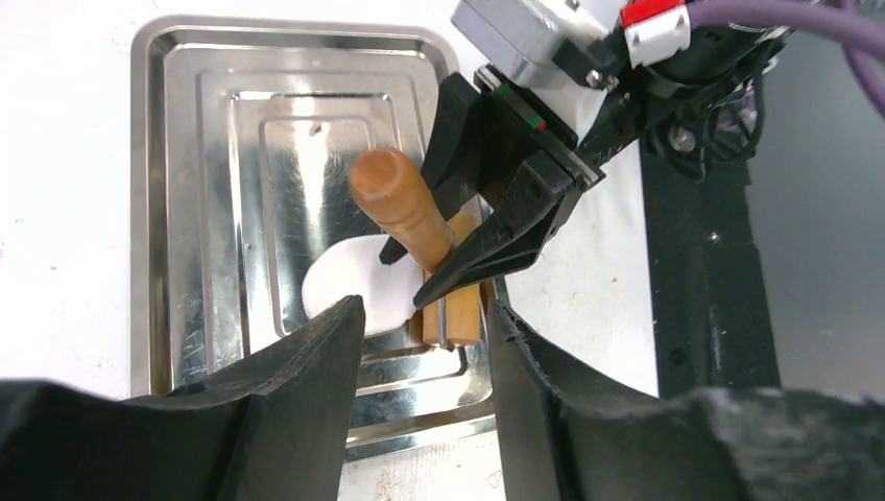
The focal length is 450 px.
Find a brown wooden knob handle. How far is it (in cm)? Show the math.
Pixel: (388, 187)
Edge pixels: (382, 227), (425, 184)
Apparent span = √((425 - 382)² + (227 - 184)²) = 61 px
Physical span ≈ 2.7 cm
Distance = focal length · physical span / apparent span = 450 · 2.7 / 61 = 19.9 cm
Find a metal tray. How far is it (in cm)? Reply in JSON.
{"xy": [268, 98], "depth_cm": 36.5}
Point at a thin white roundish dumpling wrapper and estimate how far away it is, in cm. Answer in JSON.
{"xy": [349, 271], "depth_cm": 33.7}
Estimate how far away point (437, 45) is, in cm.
41.9
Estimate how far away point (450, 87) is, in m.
0.213
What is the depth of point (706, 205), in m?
0.453
